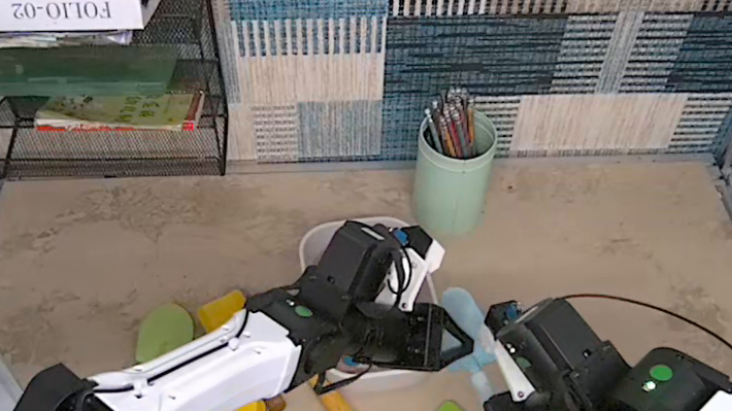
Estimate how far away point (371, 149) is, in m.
1.25
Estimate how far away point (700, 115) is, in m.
1.21
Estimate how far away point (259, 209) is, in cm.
118.7
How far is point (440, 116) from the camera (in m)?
1.05
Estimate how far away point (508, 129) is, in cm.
123.4
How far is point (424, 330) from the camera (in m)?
0.77
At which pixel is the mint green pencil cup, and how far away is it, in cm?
(450, 189), 108.0 cm
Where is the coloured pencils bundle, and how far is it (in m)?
(451, 116), 1.047 m
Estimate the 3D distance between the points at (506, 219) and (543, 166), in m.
0.14
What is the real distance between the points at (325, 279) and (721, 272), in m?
0.69
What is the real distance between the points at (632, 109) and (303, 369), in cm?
80.1
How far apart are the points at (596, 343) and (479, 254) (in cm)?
52.3
